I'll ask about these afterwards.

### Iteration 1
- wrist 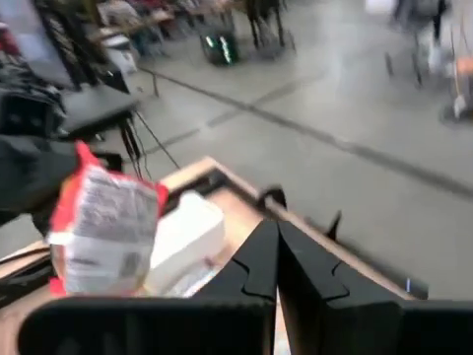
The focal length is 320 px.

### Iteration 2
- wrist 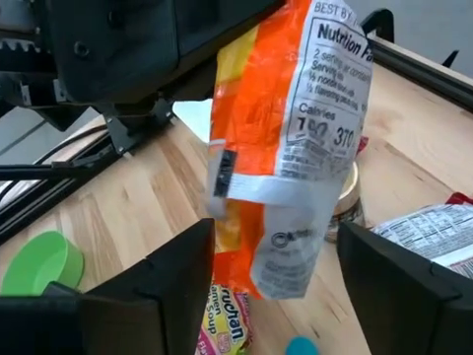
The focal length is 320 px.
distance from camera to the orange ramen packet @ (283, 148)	0.3 ft.
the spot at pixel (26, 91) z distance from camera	0.5 ft.
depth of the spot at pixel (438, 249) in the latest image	0.9 ft.
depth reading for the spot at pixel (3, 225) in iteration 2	2.0 ft.
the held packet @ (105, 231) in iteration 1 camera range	0.8 ft.
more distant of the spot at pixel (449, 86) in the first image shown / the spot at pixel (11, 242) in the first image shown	The spot at pixel (449, 86) in the first image shown.
